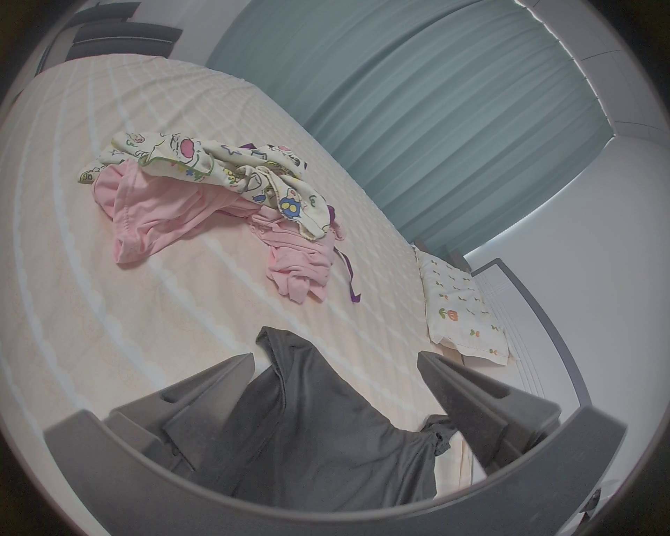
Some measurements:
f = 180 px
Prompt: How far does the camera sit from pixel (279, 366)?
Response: Estimated at 18.4cm.

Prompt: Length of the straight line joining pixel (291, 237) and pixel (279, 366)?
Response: I get 17.8cm.

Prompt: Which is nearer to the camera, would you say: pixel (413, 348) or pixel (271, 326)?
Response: Pixel (271, 326) is the nearer one.

